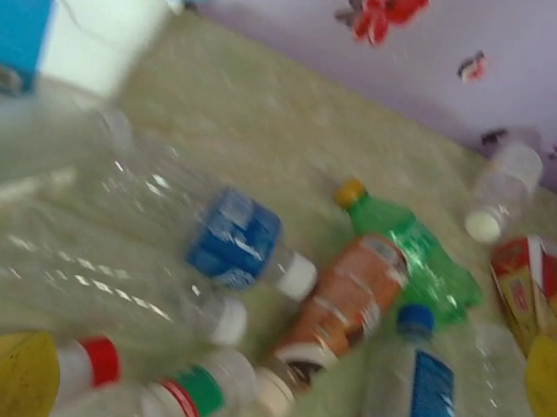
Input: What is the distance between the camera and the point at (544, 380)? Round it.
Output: 4 in
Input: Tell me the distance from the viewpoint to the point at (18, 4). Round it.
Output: 10 in
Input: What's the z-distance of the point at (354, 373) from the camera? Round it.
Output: 15 in
